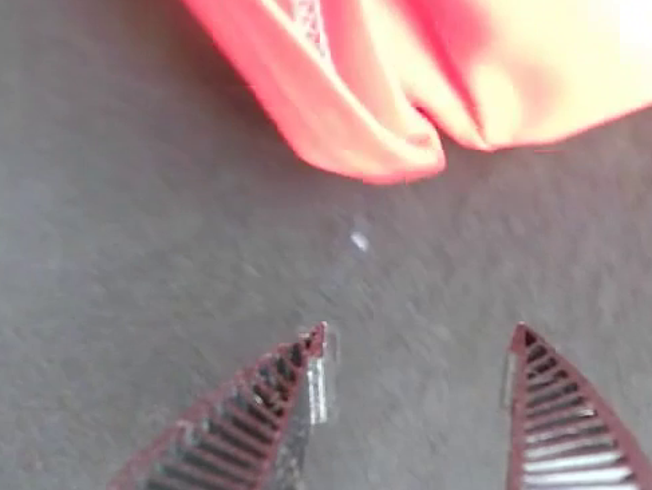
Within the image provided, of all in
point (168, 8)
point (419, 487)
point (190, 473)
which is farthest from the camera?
point (419, 487)

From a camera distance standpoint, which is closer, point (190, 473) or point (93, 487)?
point (190, 473)

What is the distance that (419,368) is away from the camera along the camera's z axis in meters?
0.192

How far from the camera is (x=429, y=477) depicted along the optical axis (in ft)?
0.673

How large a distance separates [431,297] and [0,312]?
129 millimetres

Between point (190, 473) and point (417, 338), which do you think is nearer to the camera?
point (190, 473)

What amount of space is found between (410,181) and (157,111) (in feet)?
0.235

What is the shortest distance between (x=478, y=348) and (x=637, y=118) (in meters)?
0.081

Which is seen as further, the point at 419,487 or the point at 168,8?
the point at 419,487

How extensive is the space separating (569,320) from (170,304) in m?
0.121

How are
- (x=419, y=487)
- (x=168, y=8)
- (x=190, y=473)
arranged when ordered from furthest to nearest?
(x=419, y=487) → (x=168, y=8) → (x=190, y=473)

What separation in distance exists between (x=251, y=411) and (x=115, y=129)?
0.100 meters

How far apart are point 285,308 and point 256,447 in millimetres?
92

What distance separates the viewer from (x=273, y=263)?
18.1 cm

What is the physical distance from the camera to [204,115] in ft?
0.548

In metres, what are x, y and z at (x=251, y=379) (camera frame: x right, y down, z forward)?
(-0.013, 0.024, 0.108)

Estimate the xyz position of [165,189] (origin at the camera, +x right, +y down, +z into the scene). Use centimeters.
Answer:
(-4.5, -1.6, 17.4)

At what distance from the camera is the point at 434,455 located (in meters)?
0.202

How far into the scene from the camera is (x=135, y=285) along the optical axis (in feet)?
0.604

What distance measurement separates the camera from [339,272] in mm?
181

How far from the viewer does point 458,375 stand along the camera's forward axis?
192mm

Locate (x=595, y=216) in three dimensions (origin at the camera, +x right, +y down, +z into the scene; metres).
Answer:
(0.078, -0.008, 0.173)

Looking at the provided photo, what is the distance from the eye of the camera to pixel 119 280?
0.602ft
